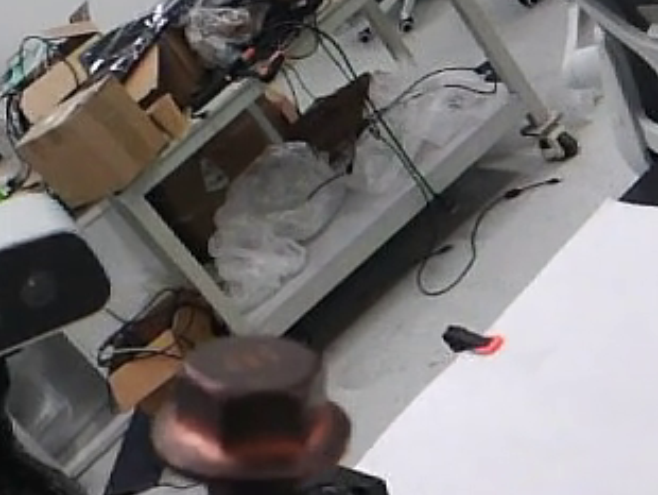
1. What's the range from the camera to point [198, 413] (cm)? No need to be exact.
Point [198, 413] sits about 10 centimetres away.
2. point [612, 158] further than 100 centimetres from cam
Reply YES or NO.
YES
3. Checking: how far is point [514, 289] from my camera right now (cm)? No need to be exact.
I'd say 236 centimetres.
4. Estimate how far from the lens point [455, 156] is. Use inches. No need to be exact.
Maybe 107 inches.
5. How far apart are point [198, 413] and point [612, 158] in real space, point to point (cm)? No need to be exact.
About 257 centimetres apart.
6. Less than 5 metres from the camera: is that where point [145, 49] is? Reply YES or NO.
YES
